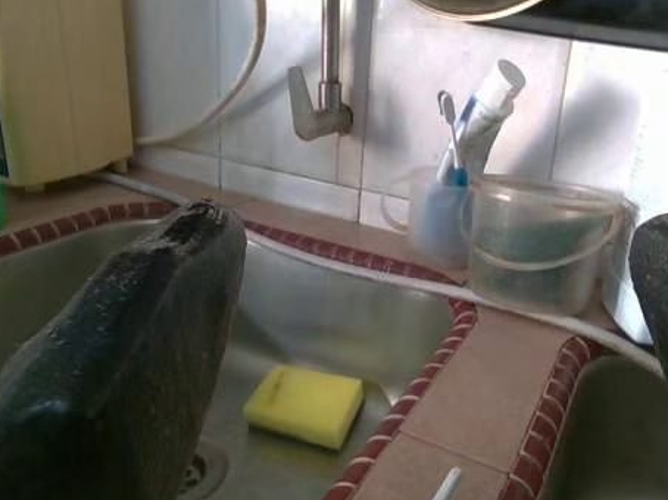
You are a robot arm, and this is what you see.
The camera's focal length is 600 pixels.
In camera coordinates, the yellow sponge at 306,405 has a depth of 53.7 centimeters.
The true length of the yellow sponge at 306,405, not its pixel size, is 9.5 centimeters.
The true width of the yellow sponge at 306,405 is 6.4 centimeters.
